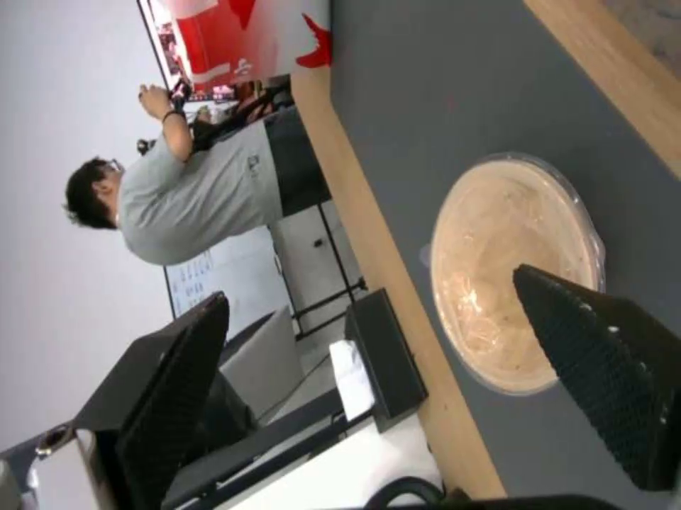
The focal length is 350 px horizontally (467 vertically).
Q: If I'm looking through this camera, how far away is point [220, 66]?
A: 0.560m
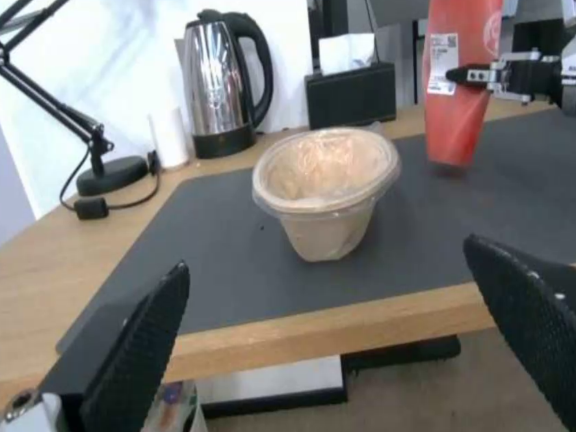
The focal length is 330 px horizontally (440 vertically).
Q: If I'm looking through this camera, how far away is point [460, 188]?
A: 0.411m
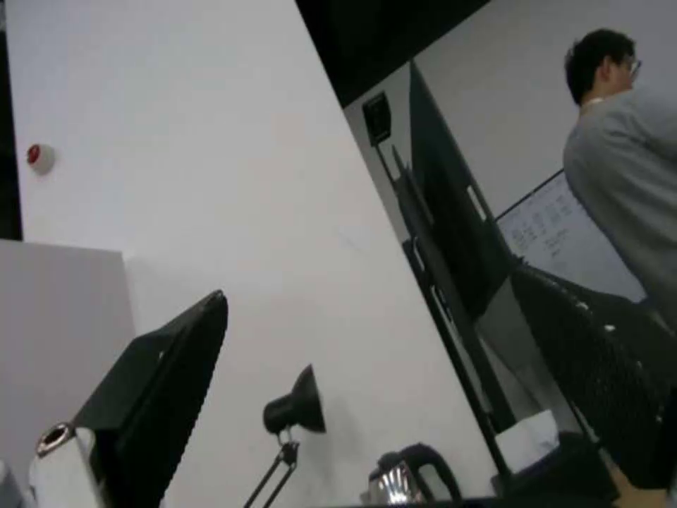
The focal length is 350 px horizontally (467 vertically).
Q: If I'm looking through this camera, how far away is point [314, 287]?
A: 1.029m
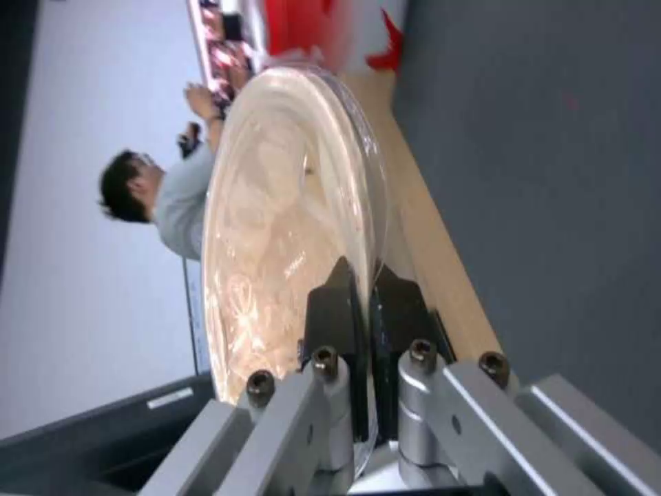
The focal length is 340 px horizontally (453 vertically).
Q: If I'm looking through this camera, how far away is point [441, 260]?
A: 0.646m
